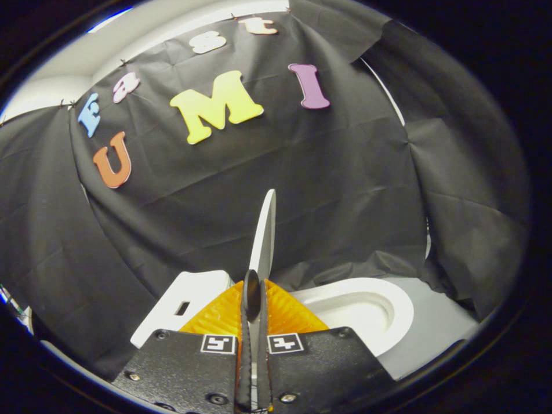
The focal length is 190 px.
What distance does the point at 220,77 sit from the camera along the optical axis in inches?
26.46

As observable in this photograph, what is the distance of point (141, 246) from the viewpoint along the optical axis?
3.203 ft

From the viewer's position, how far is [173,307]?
1.191ft

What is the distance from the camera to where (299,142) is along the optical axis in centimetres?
84.9

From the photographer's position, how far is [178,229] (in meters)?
0.977

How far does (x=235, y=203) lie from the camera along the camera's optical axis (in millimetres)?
941

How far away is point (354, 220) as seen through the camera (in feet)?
3.314

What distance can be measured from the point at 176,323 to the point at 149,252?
946 millimetres

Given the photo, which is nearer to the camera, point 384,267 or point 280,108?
point 280,108

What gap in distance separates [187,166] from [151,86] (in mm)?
630

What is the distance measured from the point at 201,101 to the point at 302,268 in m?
1.240

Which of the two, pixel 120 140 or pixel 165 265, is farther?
pixel 165 265

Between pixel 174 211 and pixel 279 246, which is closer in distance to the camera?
pixel 174 211

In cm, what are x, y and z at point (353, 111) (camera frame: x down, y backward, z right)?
(-55.6, -77.6, 41.2)

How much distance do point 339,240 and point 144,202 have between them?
1181 millimetres

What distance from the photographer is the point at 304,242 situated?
3.487 ft

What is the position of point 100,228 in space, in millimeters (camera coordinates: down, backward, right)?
(156, -784, -1111)

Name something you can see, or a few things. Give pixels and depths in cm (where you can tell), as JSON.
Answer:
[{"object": "toilet lid", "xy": [265, 231]}, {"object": "pale grey floor", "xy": [436, 329]}, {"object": "toilet bowl", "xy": [372, 312]}, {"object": "white boxy tank", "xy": [181, 306], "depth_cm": 37.2}]
